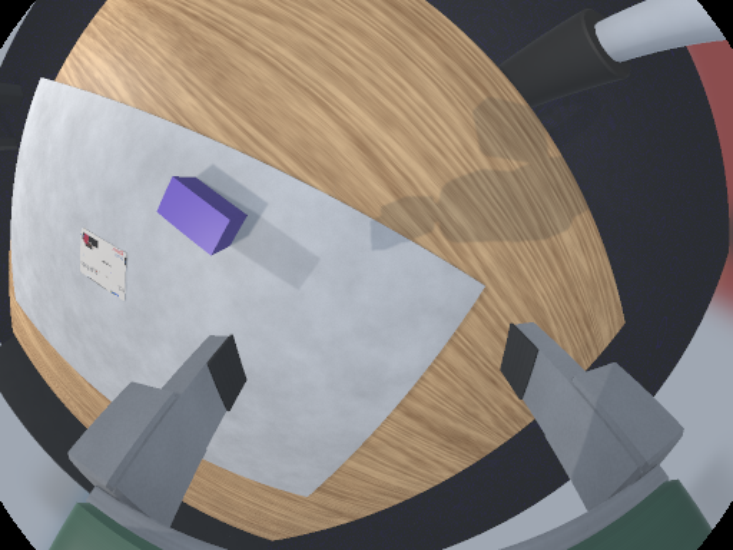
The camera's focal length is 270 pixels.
> For this image, determine the depth of the card seen at column 103, row 264.
(A) 8.1 cm
(B) 5.4 cm
(C) 18.0 cm
(D) 12.1 cm
C
> If I drew a straight line from the block seen at column 201, row 214 to the card seen at column 103, row 264, how long would it be?
(A) 5.4 cm
(B) 16.7 cm
(C) 3.0 cm
(D) 9.5 cm
B
> What's the camera's distance to the block seen at column 201, row 214?
(A) 7.4 cm
(B) 14.9 cm
B
> what depth is point column 392, row 295 at
(A) 29.7 cm
(B) 60.3 cm
(C) 20.8 cm
(D) 42.3 cm
C
> Next, the distance between point column 468, row 75 and point column 292, row 100.
(A) 13.9 cm
(B) 4.8 cm
(C) 8.1 cm
A
> Which one is closer up, point column 577, row 234 or point column 292, row 100?
(A) point column 292, row 100
(B) point column 577, row 234
A
> Which of point column 534, row 251 and point column 468, row 75 is at the front, depth-wise?
(A) point column 468, row 75
(B) point column 534, row 251
A
> How far is it from point column 392, row 295 over to point column 198, row 82?
(A) 57.1 cm
(B) 24.1 cm
(C) 37.1 cm
(D) 87.8 cm
B
